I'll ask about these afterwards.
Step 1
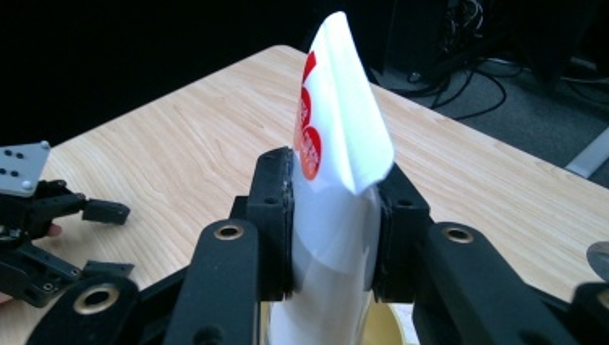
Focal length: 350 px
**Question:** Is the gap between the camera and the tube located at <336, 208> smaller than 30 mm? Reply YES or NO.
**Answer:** NO

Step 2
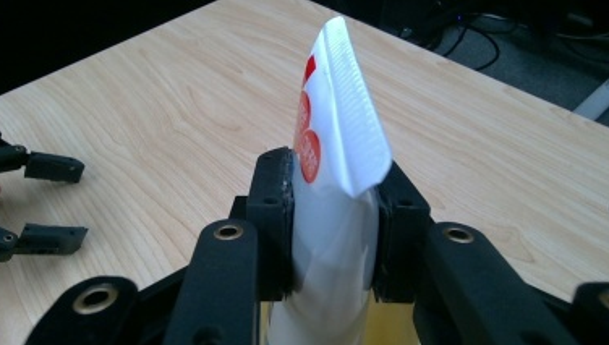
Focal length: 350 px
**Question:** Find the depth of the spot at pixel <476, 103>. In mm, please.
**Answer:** 349

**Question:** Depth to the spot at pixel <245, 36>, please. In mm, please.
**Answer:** 446

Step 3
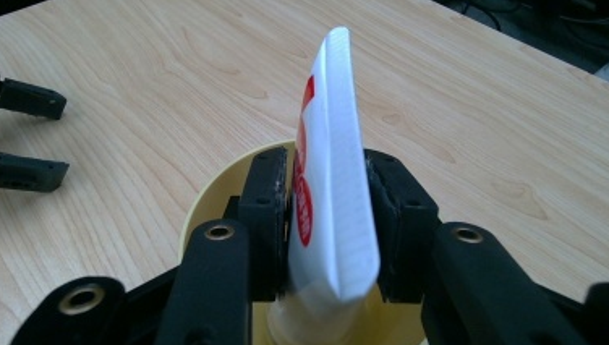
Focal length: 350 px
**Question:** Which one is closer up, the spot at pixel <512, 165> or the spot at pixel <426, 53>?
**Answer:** spot at pixel <512, 165>

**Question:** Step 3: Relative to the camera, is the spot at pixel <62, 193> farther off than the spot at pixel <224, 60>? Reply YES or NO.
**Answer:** NO

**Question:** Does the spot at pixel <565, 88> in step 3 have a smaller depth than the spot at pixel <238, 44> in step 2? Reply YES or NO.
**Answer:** YES

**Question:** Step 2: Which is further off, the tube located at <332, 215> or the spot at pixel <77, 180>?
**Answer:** spot at pixel <77, 180>

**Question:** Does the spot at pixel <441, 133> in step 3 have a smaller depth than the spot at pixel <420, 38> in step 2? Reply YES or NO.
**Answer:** YES

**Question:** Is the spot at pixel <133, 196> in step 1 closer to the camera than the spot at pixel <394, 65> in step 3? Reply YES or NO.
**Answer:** NO

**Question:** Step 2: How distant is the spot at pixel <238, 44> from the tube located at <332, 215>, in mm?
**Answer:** 411

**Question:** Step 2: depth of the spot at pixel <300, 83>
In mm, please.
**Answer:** 380

